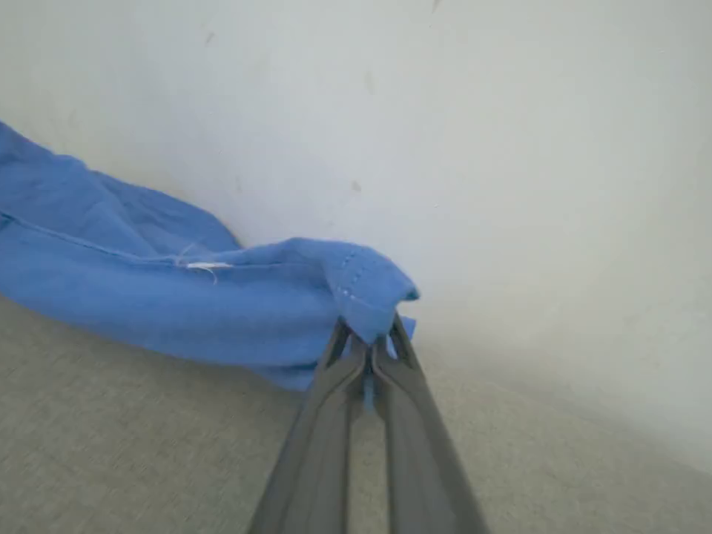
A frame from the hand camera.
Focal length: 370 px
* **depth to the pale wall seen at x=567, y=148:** 0.24m
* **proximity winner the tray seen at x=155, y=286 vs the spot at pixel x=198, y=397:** not found
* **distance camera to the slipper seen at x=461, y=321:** not in the image
